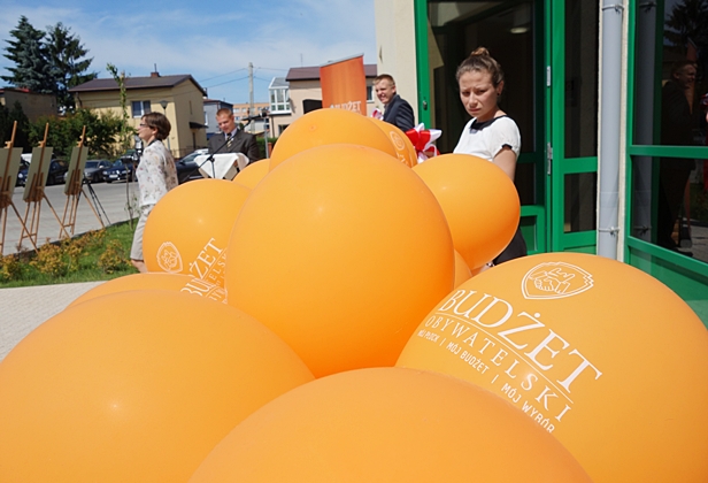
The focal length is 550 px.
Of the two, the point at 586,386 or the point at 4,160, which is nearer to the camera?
the point at 586,386

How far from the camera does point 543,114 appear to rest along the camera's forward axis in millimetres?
5570

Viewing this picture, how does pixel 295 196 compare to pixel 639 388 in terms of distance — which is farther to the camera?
pixel 295 196

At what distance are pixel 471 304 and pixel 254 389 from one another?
24.2 inches

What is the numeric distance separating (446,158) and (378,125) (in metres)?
0.68

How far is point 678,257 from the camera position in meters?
3.91

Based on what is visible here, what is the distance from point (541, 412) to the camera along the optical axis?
1.20 m

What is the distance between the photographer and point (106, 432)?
1.05 meters

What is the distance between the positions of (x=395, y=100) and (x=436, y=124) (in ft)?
3.77

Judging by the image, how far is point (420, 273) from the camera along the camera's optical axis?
5.14ft

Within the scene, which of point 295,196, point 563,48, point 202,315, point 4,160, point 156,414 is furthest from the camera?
point 4,160

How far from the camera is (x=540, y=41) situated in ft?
17.9

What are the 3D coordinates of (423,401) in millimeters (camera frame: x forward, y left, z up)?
(820, -104, -239)

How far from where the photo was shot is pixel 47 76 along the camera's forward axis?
199 ft

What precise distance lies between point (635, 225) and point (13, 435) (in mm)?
4596

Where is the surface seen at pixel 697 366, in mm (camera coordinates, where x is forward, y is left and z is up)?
(1307, -814, -296)

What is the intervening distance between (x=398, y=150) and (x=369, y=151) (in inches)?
52.1

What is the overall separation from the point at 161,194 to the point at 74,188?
19.5ft

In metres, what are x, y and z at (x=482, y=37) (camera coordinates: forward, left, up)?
(6.54, -1.52, 2.42)

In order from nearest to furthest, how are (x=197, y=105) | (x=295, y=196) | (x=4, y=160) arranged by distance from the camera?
1. (x=295, y=196)
2. (x=4, y=160)
3. (x=197, y=105)

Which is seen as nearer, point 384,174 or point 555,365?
point 555,365

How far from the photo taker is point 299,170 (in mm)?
1643

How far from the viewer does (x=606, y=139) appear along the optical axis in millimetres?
4184
